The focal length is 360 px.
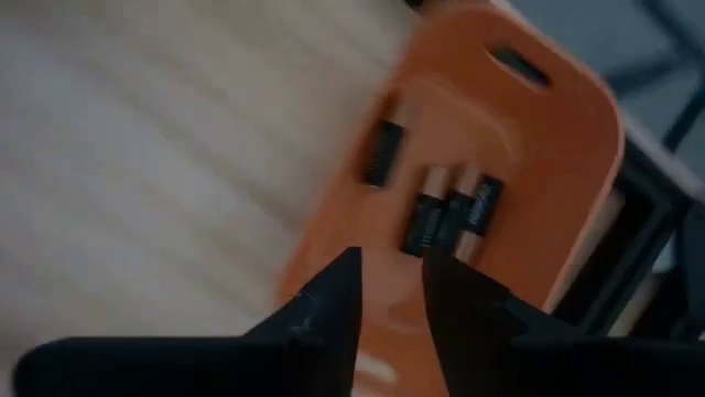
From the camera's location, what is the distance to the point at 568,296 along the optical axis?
0.718 feet

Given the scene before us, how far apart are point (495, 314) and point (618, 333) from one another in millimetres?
220

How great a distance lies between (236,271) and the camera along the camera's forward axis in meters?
0.184

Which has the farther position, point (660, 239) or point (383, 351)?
point (660, 239)

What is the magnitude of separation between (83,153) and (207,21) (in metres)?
0.088

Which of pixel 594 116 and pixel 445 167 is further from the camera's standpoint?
pixel 445 167

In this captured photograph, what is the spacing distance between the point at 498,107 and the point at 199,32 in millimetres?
159

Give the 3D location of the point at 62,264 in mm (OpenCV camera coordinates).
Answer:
(-141, 31, 171)

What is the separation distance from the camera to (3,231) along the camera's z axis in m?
0.166

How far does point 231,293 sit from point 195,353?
0.161 meters

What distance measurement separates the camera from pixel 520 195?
0.184 m

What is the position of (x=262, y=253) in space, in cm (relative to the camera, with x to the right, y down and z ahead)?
(-4.8, 2.7, 18.6)

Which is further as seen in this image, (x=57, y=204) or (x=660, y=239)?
(x=660, y=239)

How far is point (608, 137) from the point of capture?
0.154m

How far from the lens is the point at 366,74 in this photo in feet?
0.625

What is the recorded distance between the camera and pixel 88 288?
0.173 meters

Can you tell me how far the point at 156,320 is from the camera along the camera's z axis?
179 millimetres

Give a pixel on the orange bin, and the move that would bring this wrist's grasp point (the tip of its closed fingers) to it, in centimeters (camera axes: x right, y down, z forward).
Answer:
[551, 143], offset (8.7, -4.7, 6.8)
